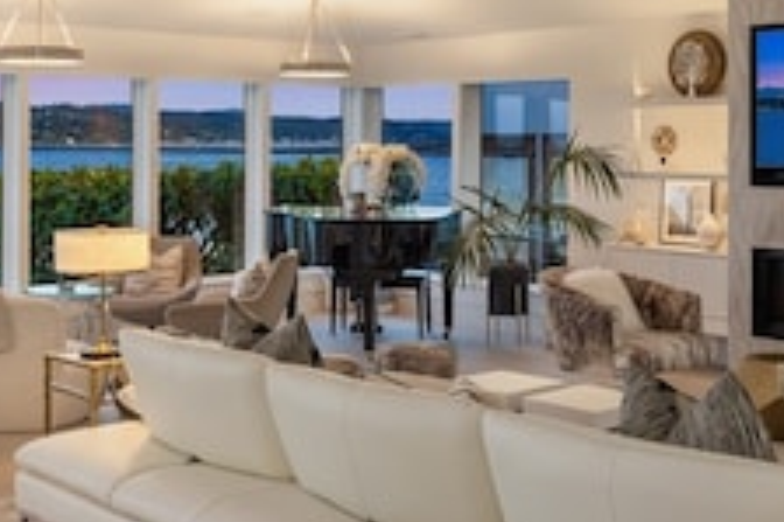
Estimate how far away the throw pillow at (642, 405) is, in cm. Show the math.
Edge pixels: (656, 372), (641, 440)
Physical span ~ 19.1 cm
Span in pixels = sqrt((656 - 641)**2 + (440 - 372)**2) = 70 px
Focal length ~ 1210 px
Depth = focal length * physical span / span in pixels = 1210 * 19.1 / 70 = 330.2 cm
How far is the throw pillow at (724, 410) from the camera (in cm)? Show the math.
Edge pixels: (673, 440), (772, 441)
Physical span ~ 25.6 cm
Span in pixels = sqrt((772 - 673)**2 + (441 - 440)**2) = 99 px
Depth = focal length * physical span / span in pixels = 1210 * 25.6 / 99 = 312.9 cm
